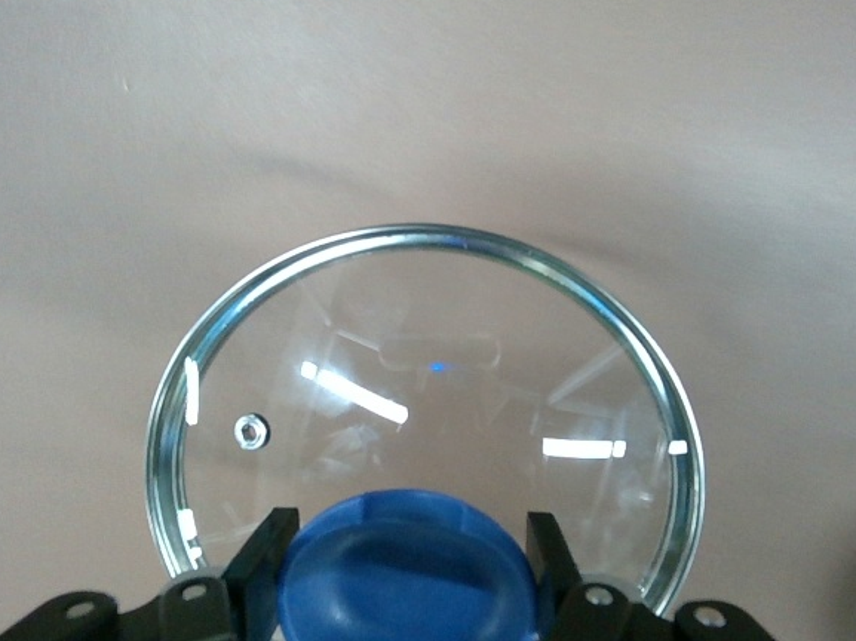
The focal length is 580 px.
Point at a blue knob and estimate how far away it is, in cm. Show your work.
Position in the image: (402, 579)
Edge pixels: (279, 589), (534, 589)
Size in pixels = 534 − 279 = 255 px
Actual size ≈ 5.6 cm
Distance from the camera = focal length × actual size ÷ size in pixels = 580 × 5.6 ÷ 255 = 12.7 cm
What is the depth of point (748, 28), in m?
0.249
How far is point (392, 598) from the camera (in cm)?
12.8
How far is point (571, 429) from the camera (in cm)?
27.6
